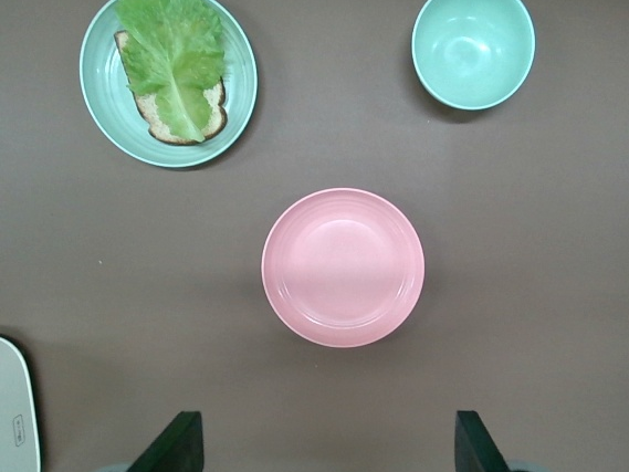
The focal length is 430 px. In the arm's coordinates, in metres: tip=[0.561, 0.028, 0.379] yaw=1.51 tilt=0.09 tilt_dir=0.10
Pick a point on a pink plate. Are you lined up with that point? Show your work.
Pink plate: at (342, 265)
Spot straight below the gripper: (344, 253)
Offset right in the image ≈ -0.004 m
Offset up in the image ≈ -0.016 m
Image right, in the arm's axes = (cos(yaw), sin(yaw)) = (cos(1.51), sin(1.51)) = (0.061, 0.998)
Image up, in the arm's axes = (-sin(yaw), cos(yaw)) = (-0.998, 0.061)
Move = offset right × image right + offset up × image up = -0.004 × (0.061, 0.998) + (-0.016) × (-0.998, 0.061) = (0.016, -0.005) m
New position = tip + move = (0.561, 0.028) + (0.016, -0.005) = (0.577, 0.023) m
Distance to move = √(0.016² + (-0.005)²) = 0.017 m
Lined up (within 0.02 m)? 0.017 < 0.02, so yes
